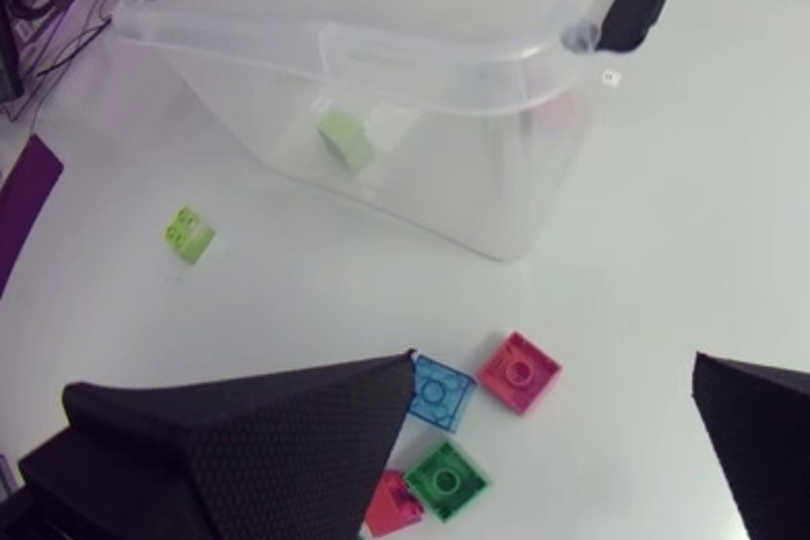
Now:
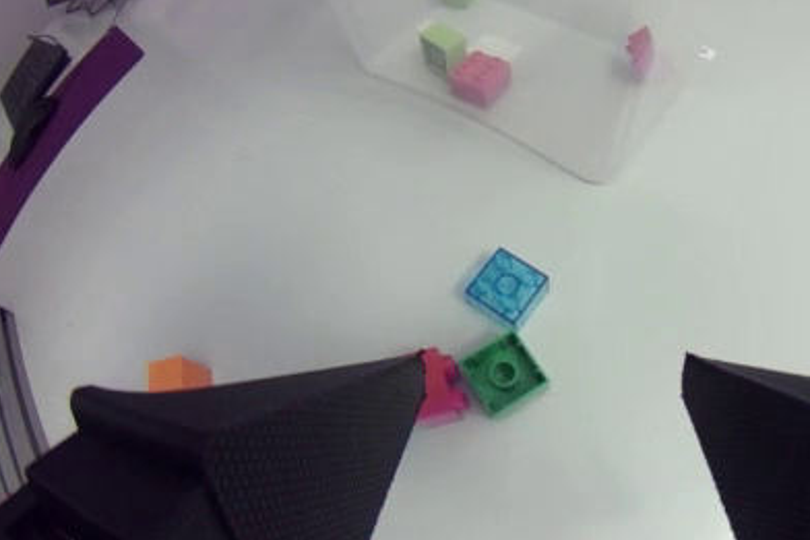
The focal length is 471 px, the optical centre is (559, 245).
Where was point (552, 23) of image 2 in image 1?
[416, 137]
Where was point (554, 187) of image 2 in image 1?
[467, 269]
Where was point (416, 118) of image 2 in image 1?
[322, 214]
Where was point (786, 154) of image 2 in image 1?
[706, 179]
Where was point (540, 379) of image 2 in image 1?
[483, 478]
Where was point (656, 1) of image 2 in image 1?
[511, 116]
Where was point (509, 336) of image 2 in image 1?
[445, 443]
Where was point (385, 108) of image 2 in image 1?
[291, 206]
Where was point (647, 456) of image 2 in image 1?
[601, 524]
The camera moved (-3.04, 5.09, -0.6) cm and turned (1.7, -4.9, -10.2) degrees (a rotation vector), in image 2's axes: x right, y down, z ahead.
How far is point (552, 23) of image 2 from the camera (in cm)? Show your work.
In image 1: (416, 137)
Lens distortion: too large to triangulate
Estimated depth ≈ 18.9 cm
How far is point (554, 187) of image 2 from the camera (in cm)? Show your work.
In image 1: (467, 269)
Lens distortion: small
Corrected for the turn = (467, 269) rotated by (-1.7, 4.9, 10.2) degrees = (504, 270)
Shift in y = 270 − 187 = 83 px
Pixels from centre = 270 − 245 = 25 px
Depth = (focal length × move down − pixels from centre × move ahead) / shift = (471 × 5.09 − 25 × (-0.6)) / 83 = (2397.39 − (-15)) / 83 = 2412.39 / 83 = 29.1 cm
